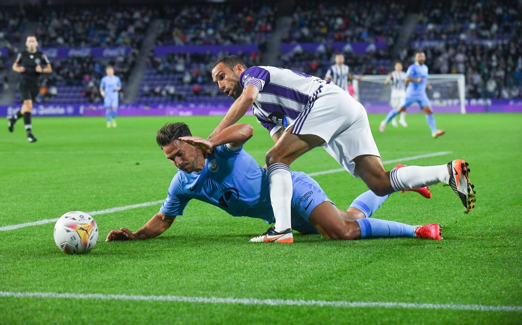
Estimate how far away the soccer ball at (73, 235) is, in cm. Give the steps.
Opposite edges: (53, 232), (98, 232)
True span ~ 31.1 cm
Span in pixels = 98 - 53 = 45 px
Focal length ~ 630 px
Depth = focal length * true span / span in pixels = 630 * 31.1 / 45 = 435.4 cm
